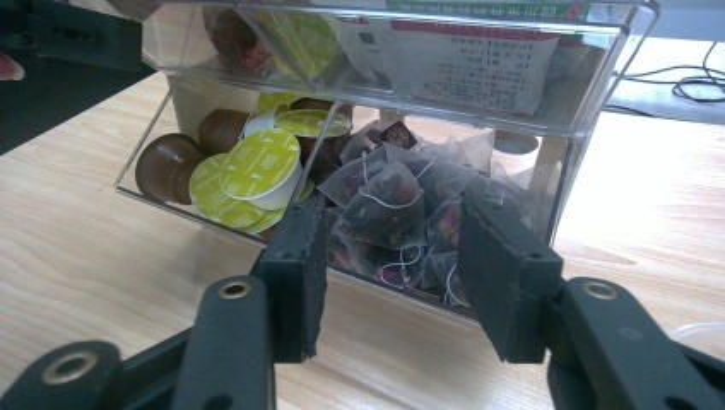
Check whether the distance from the camera to the spot at [24, 265] is below 21 centimetres. True or false?

false

Check whether the distance from the camera to the spot at [587, 53] is below 7 centimetres. True or false?

false

Check whether the distance from the camera to the spot at [248, 84] is below 10 centimetres. True or false?

false

Check whether the distance from the camera to the spot at [224, 135] is below 50 centimetres. True or false?

true

Check whether the distance from the camera to the spot at [636, 287] is below 11 centimetres. True or false?

false

Check whether the distance from the camera to the spot at [129, 57] is below 9.9 centimetres. True or false?

false

Estimate the distance from the camera to the spot at [445, 272]. [centimetres] Roughly is fine.

19 centimetres

How far do you reckon the spot at [248, 84] is from the spot at [636, 287]? [centimetres] Roughly is fine.

28 centimetres

